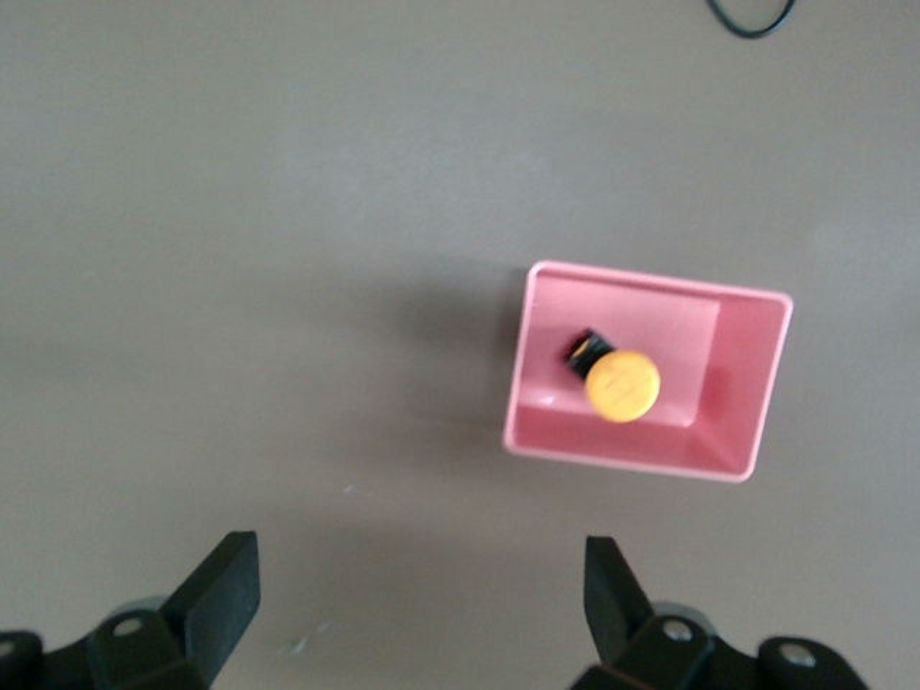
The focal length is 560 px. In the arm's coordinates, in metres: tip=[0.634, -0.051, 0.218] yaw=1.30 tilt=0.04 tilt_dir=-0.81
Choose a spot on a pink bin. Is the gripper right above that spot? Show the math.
Pink bin: at (713, 338)
Spot straight below the gripper: (451, 386)
Offset right in the picture ≈ 0.176 m
Offset up in the picture ≈ 0.030 m
Picture right, in the arm's axes = (cos(yaw), sin(yaw)) = (cos(1.30), sin(1.30)) = (0.267, 0.964)
Picture up, in the arm's axes = (-sin(yaw), cos(yaw)) = (-0.964, 0.267)
Move = offset right × picture right + offset up × picture up = 0.176 × (0.267, 0.964) + 0.030 × (-0.964, 0.267) = (0.018, 0.178) m
Target = tip + move = (0.634, -0.051) + (0.018, 0.178) = (0.652, 0.127) m
Length of the move = √(0.018² + 0.178²) = 0.179 m
Lined up (within 0.02 m)? 0.179 ≥ 0.02, so no
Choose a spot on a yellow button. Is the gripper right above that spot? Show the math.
Yellow button: at (624, 380)
Spot straight below the gripper: (451, 386)
Offset right in the picture ≈ 0.096 m
Offset up in the picture ≈ 0.019 m
Picture right, in the arm's axes = (cos(yaw), sin(yaw)) = (cos(1.30), sin(1.30)) = (0.267, 0.964)
Picture up, in the arm's axes = (-sin(yaw), cos(yaw)) = (-0.964, 0.267)
Move = offset right × picture right + offset up × picture up = 0.096 × (0.267, 0.964) + 0.019 × (-0.964, 0.267) = (0.007, 0.098) m
Target = tip + move = (0.634, -0.051) + (0.007, 0.098) = (0.641, 0.047) m
Length of the move = √(0.007² + 0.098²) = 0.098 m
Lined up (within 0.02 m)? 0.098 ≥ 0.02, so no
